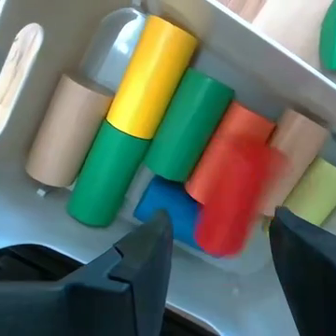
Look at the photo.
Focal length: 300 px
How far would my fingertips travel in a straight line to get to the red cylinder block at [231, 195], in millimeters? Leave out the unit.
52
